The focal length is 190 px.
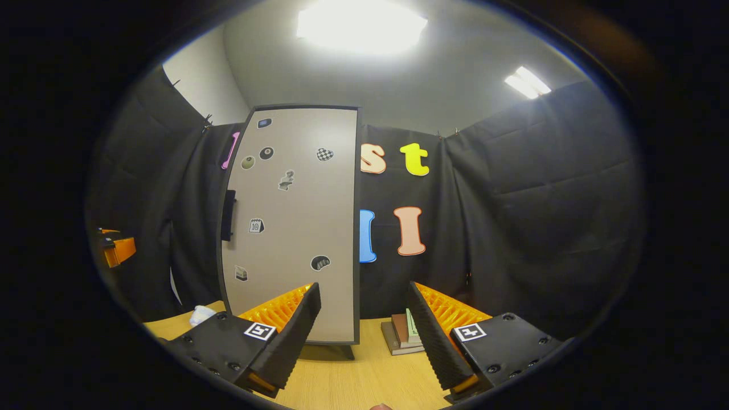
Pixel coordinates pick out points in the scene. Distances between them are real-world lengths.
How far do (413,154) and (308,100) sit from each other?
1.970 meters

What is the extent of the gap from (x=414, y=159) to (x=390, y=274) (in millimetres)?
804

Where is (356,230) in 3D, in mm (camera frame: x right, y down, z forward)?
(-23, 60, 436)

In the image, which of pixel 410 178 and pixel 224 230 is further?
pixel 410 178

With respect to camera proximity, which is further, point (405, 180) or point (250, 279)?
point (405, 180)

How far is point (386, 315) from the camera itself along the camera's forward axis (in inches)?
37.29

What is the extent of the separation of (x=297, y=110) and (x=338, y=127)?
0.571ft

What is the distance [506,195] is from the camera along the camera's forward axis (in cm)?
63.8

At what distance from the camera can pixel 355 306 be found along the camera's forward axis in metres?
0.393

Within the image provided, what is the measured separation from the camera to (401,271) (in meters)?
0.967

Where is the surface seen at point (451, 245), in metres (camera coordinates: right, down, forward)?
(0.459, 0.222, 0.874)

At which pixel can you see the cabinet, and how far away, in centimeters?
(290, 222), 41.8 centimeters

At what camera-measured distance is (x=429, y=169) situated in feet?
3.513

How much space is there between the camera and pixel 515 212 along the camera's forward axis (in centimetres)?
58.7

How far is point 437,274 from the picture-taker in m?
0.873

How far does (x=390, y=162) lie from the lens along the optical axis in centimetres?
107.0

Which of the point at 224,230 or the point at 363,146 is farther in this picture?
the point at 363,146

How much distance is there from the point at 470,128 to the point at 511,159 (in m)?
0.393
